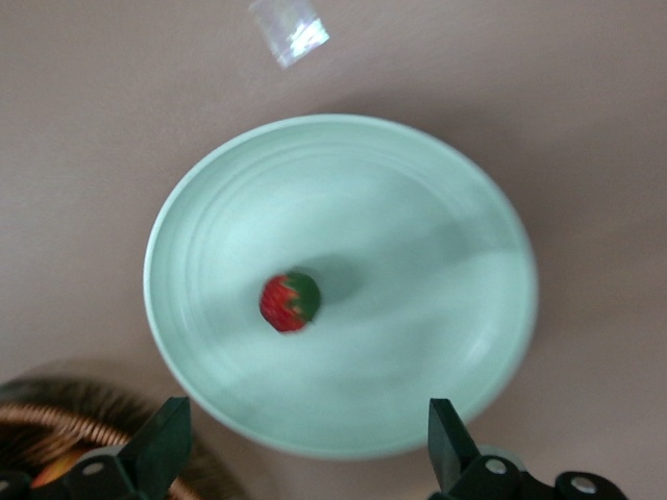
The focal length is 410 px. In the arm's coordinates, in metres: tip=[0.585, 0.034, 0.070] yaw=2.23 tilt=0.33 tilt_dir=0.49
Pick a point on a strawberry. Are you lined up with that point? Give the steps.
Strawberry: at (290, 299)
Going straight down, the gripper lands at: (325, 311)
Error right in the image ≈ -0.015 m
Error up in the image ≈ 0.020 m
Image right, in the arm's axes = (cos(yaw), sin(yaw)) = (cos(2.23), sin(2.23)) = (-0.612, 0.790)
Image up, in the arm's axes = (-sin(yaw), cos(yaw)) = (-0.790, -0.612)
Move = error right × image right + error up × image up = -0.015 × (-0.612, 0.790) + 0.020 × (-0.790, -0.612) = (-0.007, -0.024) m
Target = tip + move = (0.585, 0.034) + (-0.007, -0.024) = (0.578, 0.010) m
Distance to move = √((-0.007)² + (-0.024)²) = 0.025 m
Lined up (within 0.02 m)? 0.025 ≥ 0.02, so no
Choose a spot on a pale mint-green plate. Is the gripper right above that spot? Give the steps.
Pale mint-green plate: at (413, 245)
Going straight down, the gripper lands at: (325, 311)
Error right in the image ≈ 0.048 m
Error up in the image ≈ 0.040 m
Image right, in the arm's axes = (cos(yaw), sin(yaw)) = (cos(2.23), sin(2.23)) = (-0.612, 0.790)
Image up, in the arm's axes = (-sin(yaw), cos(yaw)) = (-0.790, -0.612)
Move = error right × image right + error up × image up = 0.048 × (-0.612, 0.790) + 0.040 × (-0.790, -0.612) = (-0.061, 0.013) m
Target = tip + move = (0.585, 0.034) + (-0.061, 0.013) = (0.524, 0.047) m
Distance to move = √((-0.061)² + 0.013²) = 0.062 m
Lined up (within 0.02 m)? 0.062 ≥ 0.02, so no
